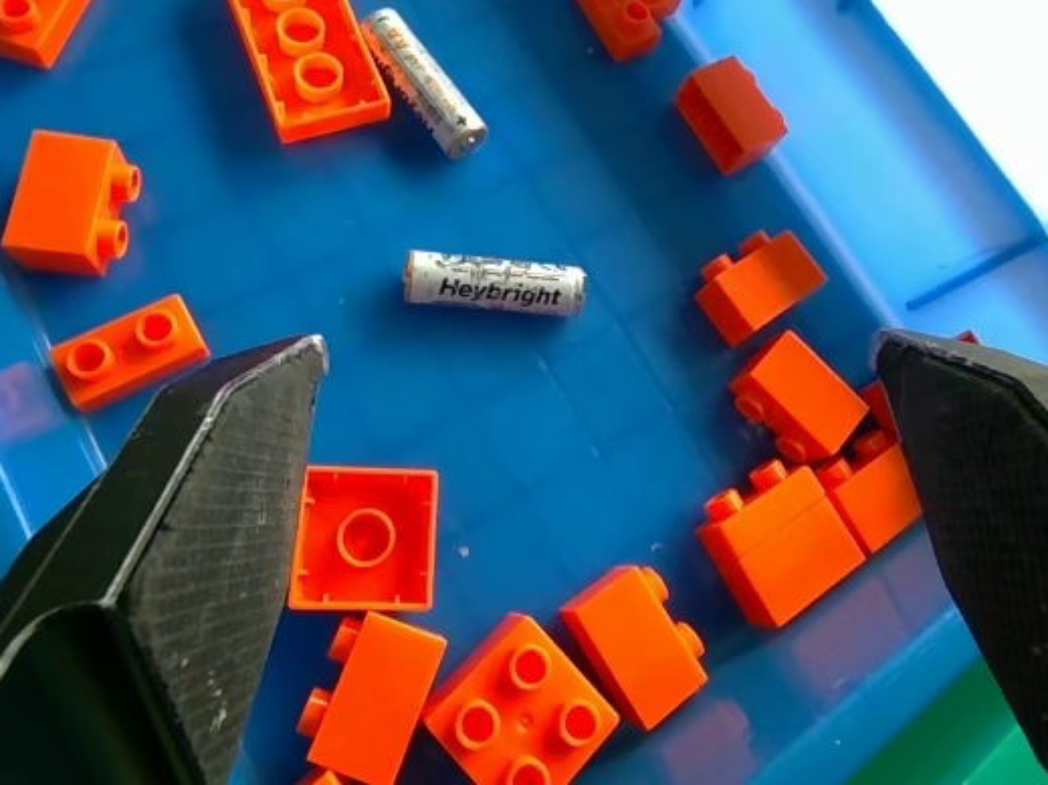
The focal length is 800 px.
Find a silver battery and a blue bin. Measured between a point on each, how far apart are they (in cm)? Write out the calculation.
Silver battery: pixel (453, 120), depth ≈ 20.8 cm
Blue bin: pixel (582, 436), depth ≈ 19.9 cm
Gap in the image plane ≈ 8.8 cm
Depth gap = 20.8 - 19.9 = 0.9 cm
Total distance = sqrt(gap in the image plane^2 + depth gap^2) = sqrt(8.8^2 + 0.9^2) = 8.8 cm
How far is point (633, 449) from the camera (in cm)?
20.1
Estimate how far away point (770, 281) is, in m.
0.213
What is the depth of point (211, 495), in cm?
6.8
